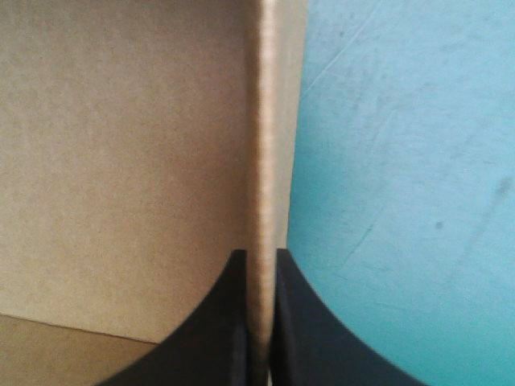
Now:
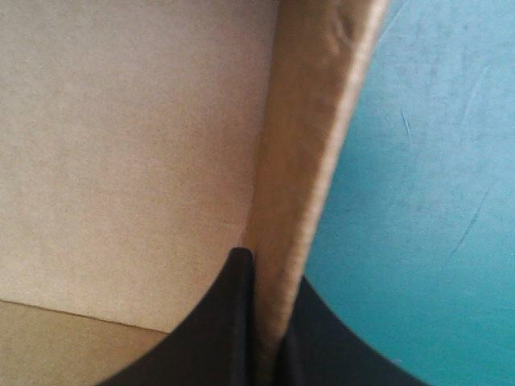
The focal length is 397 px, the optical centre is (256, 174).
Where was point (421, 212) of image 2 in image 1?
[331, 217]
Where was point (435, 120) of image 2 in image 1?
[352, 145]
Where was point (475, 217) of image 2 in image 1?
[371, 227]
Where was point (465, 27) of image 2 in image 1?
[382, 78]
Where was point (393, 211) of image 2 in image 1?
[310, 213]
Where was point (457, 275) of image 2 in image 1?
[352, 272]
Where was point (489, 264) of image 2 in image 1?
[377, 266]
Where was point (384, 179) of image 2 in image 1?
[306, 186]
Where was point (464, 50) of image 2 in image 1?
[380, 95]
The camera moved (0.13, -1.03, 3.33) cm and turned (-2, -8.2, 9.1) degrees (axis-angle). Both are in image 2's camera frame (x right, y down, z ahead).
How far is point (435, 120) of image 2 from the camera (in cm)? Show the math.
Match in image 1: (352, 145)
Lens distortion: small
With the camera's turn undone = (352, 145) rotated by (2, 8.2, -9.1) degrees = (408, 109)
Disparity in x = 408 - 435 = -27 px
Pixels from centre = 408 - 256 = 152 px
Depth = (focal length × move right - pixels from centre × move ahead) / disparity = (397 × 0.13 - 152 × 3.33) / (-27) = (51.61 - 506.16) / (-27) = -454.55 / (-27) = 16.8 cm
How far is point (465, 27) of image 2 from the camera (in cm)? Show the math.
Match in image 1: (382, 78)
Lens distortion: small
With the camera's turn undone = (382, 78) rotated by (2, 8.2, -9.1) degrees = (430, 33)
Disparity in x = 430 - 465 = -35 px
Pixels from centre = 430 - 256 = 174 px
Depth = (focal length × move right - pixels from centre × move ahead) / disparity = (397 × 0.13 - 174 × 3.33) / (-35) = (51.61 - 579.42) / (-35) = -527.81 / (-35) = 15.1 cm
